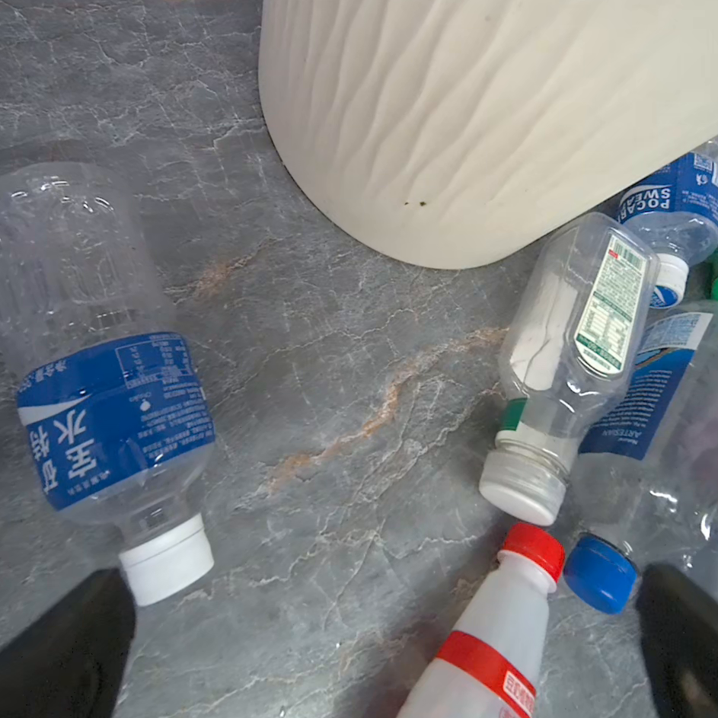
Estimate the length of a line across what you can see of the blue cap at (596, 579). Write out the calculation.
True span ≈ 2.9 cm
Opposite edges: (583, 600), (617, 551)
Span in the image = √((617 - 583)² + (600 - 551)²) = 60 px
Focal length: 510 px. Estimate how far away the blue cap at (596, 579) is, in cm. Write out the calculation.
Distance from the camera = focal length × true span / span in the image = 510 × 2.9 / 60 = 24.6 cm
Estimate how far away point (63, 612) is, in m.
0.08
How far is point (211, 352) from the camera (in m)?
0.26
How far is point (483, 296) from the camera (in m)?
0.33
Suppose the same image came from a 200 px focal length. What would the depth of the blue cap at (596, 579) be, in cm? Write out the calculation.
Distance from the camera = focal length × true span / span in the image = 200 × 2.9 / 60 = 9.7 cm
